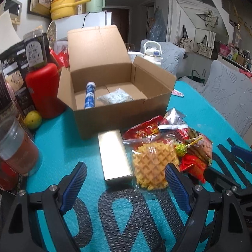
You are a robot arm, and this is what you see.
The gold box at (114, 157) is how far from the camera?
19.0 centimetres

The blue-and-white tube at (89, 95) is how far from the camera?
33.4 centimetres

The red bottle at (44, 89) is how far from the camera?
24.6 centimetres

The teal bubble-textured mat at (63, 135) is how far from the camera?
26.7 centimetres

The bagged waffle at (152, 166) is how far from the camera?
18.5 centimetres

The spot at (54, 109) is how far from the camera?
30.1 centimetres

